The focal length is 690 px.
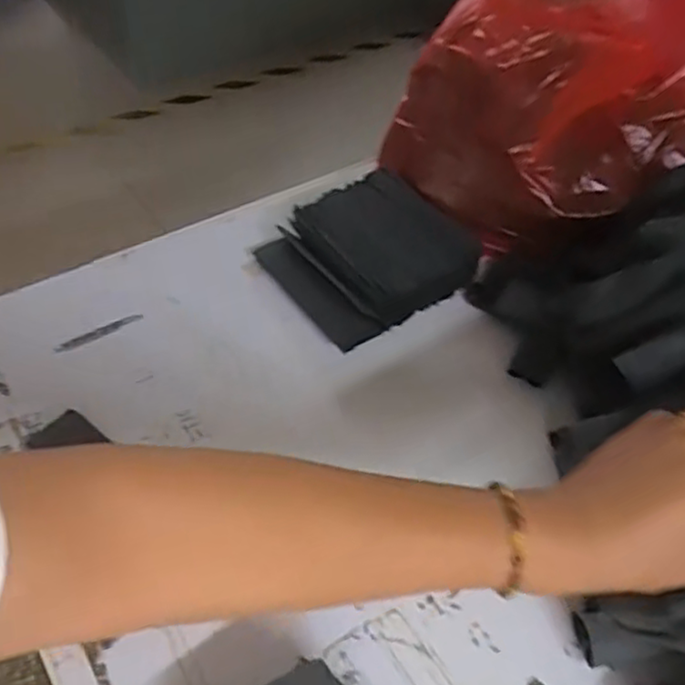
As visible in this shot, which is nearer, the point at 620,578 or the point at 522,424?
the point at 620,578

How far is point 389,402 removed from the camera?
592mm

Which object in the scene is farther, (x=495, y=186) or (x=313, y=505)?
(x=495, y=186)

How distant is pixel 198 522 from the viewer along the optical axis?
290 millimetres

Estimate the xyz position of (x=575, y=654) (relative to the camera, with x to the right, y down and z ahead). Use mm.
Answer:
(157, 210, 463)

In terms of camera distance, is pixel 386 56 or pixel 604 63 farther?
pixel 386 56

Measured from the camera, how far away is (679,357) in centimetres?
46.4

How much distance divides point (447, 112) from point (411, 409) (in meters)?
0.30

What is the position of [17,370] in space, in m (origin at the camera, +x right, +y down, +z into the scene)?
(-0.280, 0.024, 0.595)

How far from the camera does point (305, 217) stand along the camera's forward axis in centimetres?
69.6

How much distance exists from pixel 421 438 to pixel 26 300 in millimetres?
379

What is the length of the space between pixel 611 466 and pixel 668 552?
0.161 ft

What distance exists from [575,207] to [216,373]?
1.176 ft

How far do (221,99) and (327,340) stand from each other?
1947 mm

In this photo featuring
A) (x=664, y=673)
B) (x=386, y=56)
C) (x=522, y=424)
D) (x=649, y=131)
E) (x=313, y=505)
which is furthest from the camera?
(x=386, y=56)

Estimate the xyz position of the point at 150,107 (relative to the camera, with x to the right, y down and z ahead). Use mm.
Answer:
(-635, -779, 2279)

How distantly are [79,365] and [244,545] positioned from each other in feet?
1.21

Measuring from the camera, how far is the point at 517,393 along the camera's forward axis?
597 mm

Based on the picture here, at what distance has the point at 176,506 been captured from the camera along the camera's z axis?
0.29 meters

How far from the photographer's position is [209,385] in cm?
60.0

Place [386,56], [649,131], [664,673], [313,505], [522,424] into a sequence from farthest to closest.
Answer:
[386,56]
[649,131]
[522,424]
[664,673]
[313,505]

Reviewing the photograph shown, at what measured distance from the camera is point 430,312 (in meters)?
0.66

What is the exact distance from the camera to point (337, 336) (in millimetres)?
625
